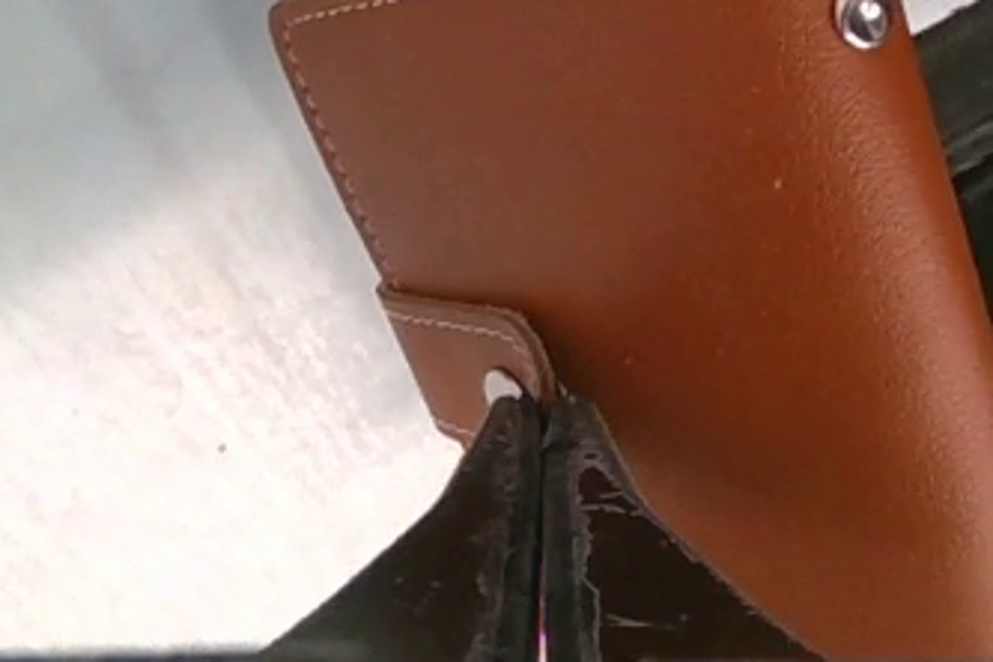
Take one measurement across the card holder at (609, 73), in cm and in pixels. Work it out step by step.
Physical span ≈ 7.1 cm
Edge pixels: (420, 381), (962, 228)
Span in the image = sqrt((962 - 420)^2 + (381 - 228)^2) = 563 px
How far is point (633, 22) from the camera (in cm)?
13.5
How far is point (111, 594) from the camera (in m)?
0.214
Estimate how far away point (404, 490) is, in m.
0.227
